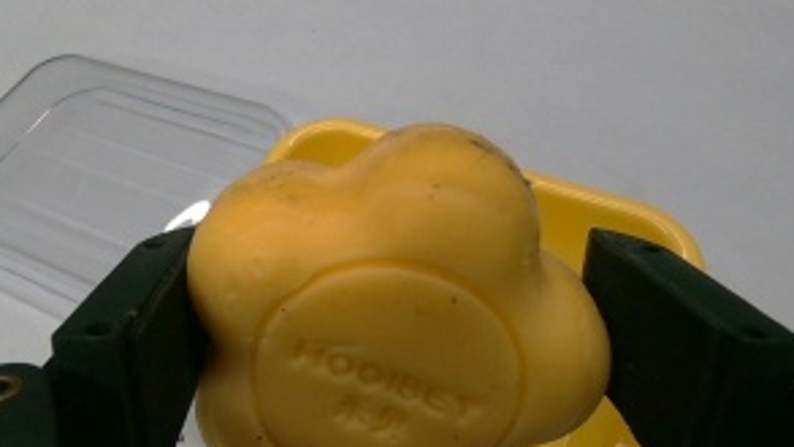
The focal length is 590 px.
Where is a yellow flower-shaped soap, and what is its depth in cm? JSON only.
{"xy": [405, 361], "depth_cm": 7.3}
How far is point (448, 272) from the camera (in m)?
0.069
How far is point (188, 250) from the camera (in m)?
0.084
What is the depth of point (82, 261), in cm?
21.9
